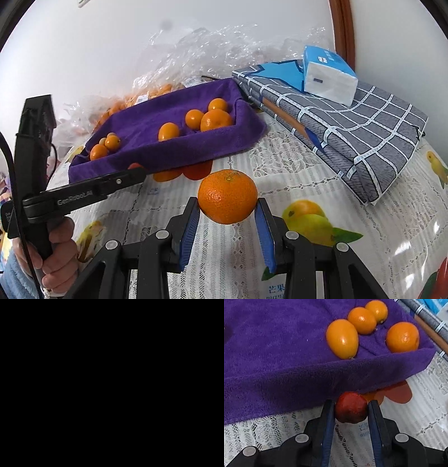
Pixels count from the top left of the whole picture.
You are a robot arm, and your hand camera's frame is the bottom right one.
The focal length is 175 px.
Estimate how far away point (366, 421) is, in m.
0.144
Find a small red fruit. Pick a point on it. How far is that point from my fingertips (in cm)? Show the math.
Where the fingertips would meet: at (350, 406), depth ≈ 13.1 cm
Small red fruit: at (351, 408), depth ≈ 11.0 cm
Ahead = object depth − fingertip depth = 11.0 − 13.1 = -2.1 cm
Right of the fingertips ≈ 0.1 cm
Down from the fingertips ≈ -0.4 cm
Straight-line distance = √(ahead² + right² + down²) = √((-2.1)² + 0.1² + (-0.4)²) = 2.1 cm
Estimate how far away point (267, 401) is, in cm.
10.6
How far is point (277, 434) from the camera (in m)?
0.110
